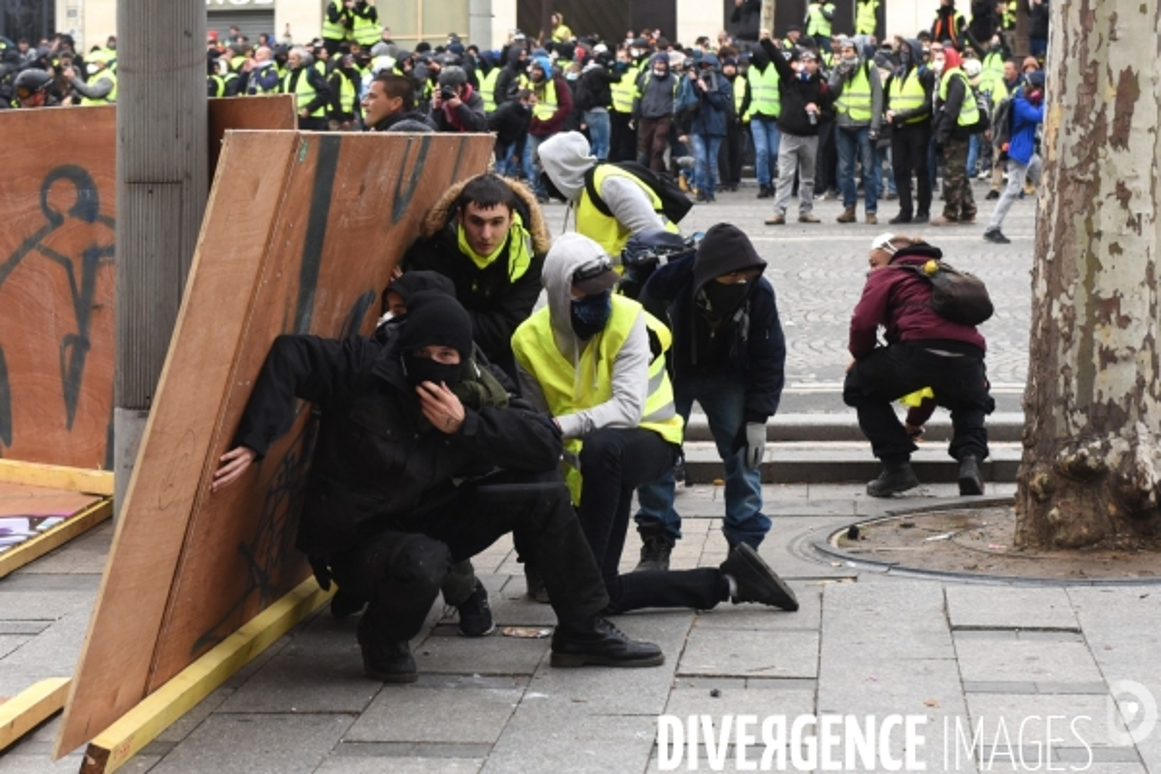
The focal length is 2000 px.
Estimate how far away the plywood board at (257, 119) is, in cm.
648.4
